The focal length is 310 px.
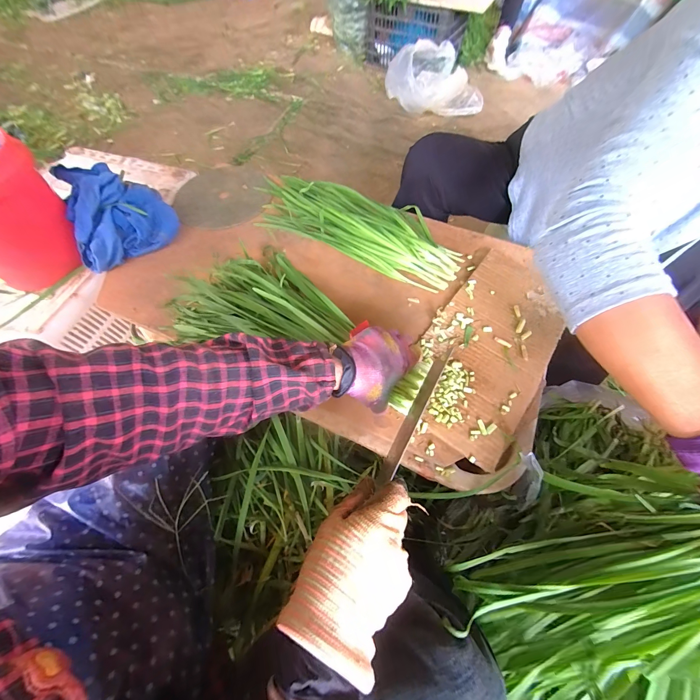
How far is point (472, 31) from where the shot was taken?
1.917 metres

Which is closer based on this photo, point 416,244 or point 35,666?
point 35,666

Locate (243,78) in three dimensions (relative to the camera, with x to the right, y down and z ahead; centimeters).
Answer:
(-66.0, -167.7, 188.8)

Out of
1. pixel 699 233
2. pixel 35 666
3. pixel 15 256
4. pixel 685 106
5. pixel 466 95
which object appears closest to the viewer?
pixel 35 666

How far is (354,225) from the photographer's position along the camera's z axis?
22.56 inches

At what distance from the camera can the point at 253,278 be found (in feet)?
1.583

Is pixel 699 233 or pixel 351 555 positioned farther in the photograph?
pixel 699 233

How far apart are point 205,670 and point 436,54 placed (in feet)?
7.815

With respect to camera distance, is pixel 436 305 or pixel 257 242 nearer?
pixel 436 305

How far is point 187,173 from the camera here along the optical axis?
2.421 feet

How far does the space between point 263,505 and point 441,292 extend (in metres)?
0.429

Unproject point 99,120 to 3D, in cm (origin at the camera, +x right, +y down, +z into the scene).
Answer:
(-133.7, -122.9, 163.1)

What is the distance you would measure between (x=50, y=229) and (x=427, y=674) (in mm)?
830

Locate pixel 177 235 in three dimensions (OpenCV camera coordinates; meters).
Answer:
(-0.347, -0.231, 0.614)

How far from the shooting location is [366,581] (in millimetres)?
226

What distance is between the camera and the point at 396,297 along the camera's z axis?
518 millimetres

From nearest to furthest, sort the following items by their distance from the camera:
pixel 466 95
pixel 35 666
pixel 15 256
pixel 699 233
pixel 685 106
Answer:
pixel 35 666 → pixel 685 106 → pixel 699 233 → pixel 15 256 → pixel 466 95

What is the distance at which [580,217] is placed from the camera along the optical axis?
0.276 metres

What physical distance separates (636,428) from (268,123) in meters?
2.042

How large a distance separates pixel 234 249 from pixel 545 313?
569mm

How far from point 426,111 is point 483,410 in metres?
1.759

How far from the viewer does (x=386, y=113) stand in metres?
1.644

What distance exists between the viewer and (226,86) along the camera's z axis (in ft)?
6.165
